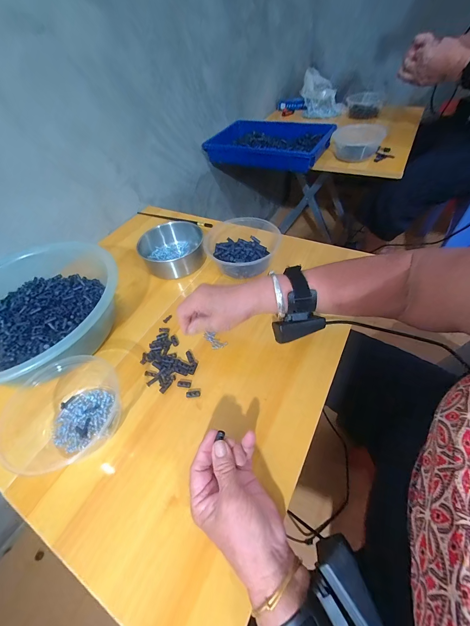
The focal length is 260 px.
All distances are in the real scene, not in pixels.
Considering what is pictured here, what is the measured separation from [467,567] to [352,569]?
0.309 feet

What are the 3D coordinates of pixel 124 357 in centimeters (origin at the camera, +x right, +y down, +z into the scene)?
(-17.2, 6.9, 40.4)

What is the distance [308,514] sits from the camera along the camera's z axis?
61.5 centimetres

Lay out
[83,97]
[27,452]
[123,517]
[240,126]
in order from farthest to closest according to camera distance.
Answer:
[240,126]
[83,97]
[27,452]
[123,517]

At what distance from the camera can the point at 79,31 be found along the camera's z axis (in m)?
0.43

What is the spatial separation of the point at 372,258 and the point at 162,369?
32.0 centimetres

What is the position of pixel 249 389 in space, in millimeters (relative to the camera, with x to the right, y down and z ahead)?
(20, 103, 351)

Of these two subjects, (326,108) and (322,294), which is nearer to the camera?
(322,294)

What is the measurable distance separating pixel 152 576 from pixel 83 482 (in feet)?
0.41

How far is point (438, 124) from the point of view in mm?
697

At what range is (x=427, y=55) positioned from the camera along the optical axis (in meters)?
0.52

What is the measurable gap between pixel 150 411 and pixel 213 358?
11.0 centimetres

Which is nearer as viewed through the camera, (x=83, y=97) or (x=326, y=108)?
(x=83, y=97)

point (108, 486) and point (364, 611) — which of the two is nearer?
point (364, 611)

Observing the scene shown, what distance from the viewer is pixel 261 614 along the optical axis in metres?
0.20

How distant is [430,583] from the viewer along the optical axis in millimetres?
172

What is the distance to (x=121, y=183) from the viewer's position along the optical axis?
1.983 ft

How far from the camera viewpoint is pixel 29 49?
0.39 metres

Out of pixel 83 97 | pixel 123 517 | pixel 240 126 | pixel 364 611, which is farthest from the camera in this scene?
pixel 240 126

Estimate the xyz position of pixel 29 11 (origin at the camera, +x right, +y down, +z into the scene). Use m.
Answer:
(-0.295, -0.433, 0.373)

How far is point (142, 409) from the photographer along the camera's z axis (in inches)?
13.74

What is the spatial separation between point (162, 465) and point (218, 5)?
954mm

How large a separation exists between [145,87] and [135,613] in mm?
833
